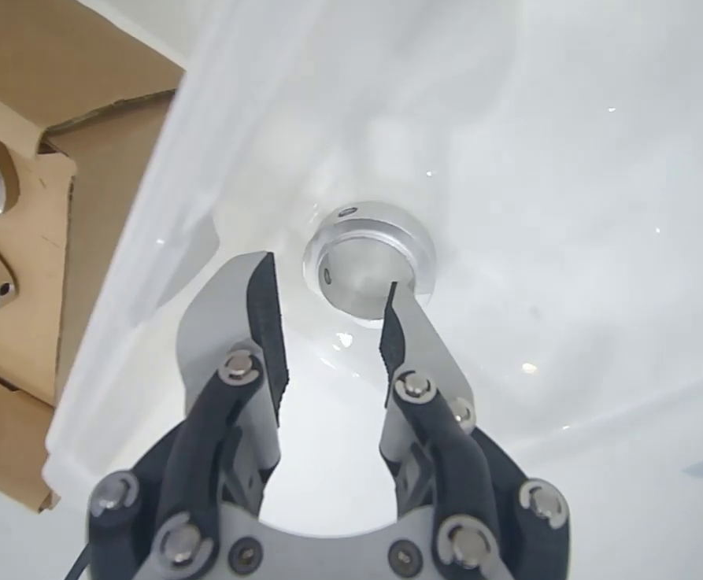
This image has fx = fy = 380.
farther-by pixel column 381, row 290 vs pixel column 396, row 412: 2.4in
pixel column 211, row 503 depth value: 2.5in
greater camera distance (pixel column 137, row 54, pixel column 40, row 334): Pixel column 40, row 334
pixel column 1, row 489 camera distance: 9.6in
